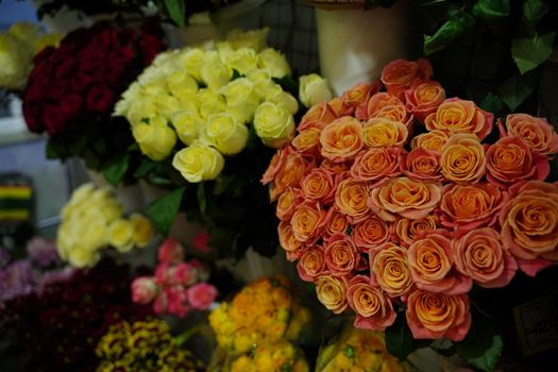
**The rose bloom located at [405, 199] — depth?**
Its depth is about 83.6 centimetres.

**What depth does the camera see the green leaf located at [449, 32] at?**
86.5 centimetres.

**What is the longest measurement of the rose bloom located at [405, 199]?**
It's 7.4 centimetres long.

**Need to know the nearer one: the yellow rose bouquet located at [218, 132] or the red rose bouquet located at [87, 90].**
The yellow rose bouquet sits closer.

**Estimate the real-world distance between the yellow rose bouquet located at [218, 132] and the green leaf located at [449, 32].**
Roughly 30.5 centimetres.

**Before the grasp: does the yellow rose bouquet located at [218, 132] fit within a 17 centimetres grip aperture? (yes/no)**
no

